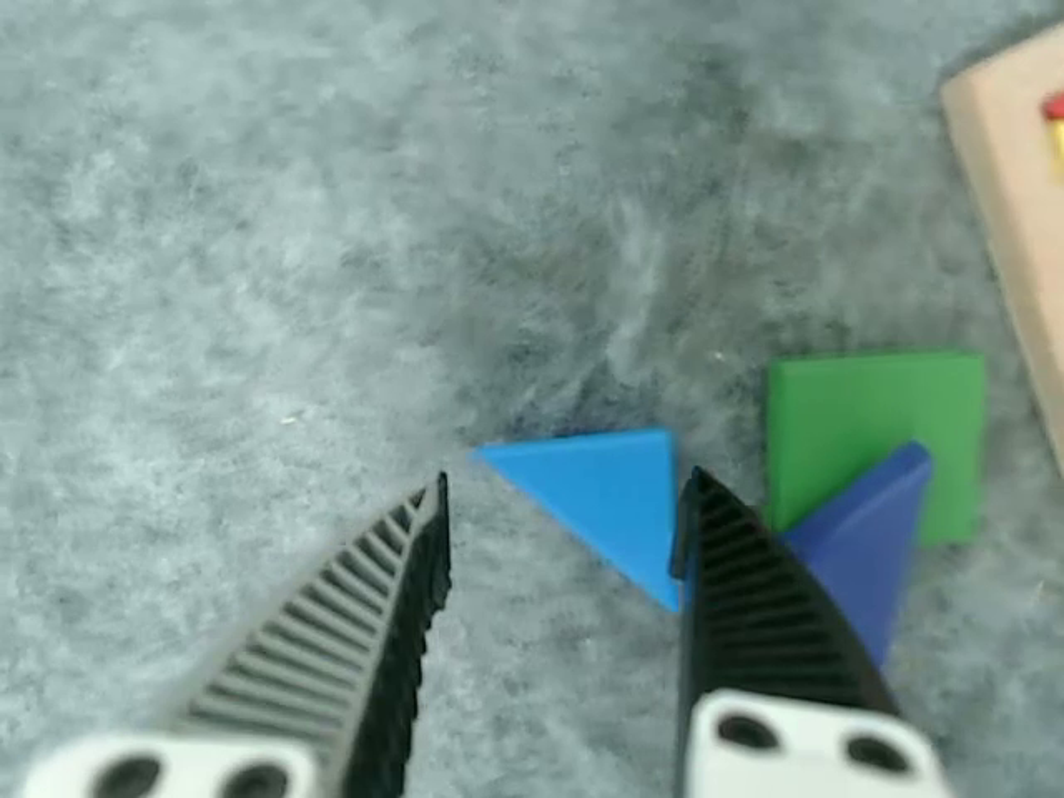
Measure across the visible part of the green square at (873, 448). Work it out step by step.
Actual size ≈ 3.6 cm
Edge pixels: (768, 448), (980, 448)
Size in the image = 980 - 768 = 212 px
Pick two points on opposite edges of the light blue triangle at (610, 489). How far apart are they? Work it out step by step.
Actual size ≈ 2.3 cm
Edge pixels: (574, 533), (660, 429)
Size in the image = sqrt((660 - 574)^2 + (533 - 429)^2) = 135 px
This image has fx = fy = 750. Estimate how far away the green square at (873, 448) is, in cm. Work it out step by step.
Depth = focal length * actual size / size in the image = 750 * 3.6 / 212 = 12.7 cm
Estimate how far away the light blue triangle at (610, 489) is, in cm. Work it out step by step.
Depth = focal length * actual size / size in the image = 750 * 2.3 / 135 = 12.8 cm
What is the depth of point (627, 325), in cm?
13.2
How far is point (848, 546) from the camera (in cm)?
12.3
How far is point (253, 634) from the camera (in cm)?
8.8
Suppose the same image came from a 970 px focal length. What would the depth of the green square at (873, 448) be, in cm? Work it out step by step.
Depth = focal length * actual size / size in the image = 970 * 3.6 / 212 = 16.5 cm
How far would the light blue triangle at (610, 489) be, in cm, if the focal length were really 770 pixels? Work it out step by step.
Depth = focal length * actual size / size in the image = 770 * 2.3 / 135 = 13.1 cm
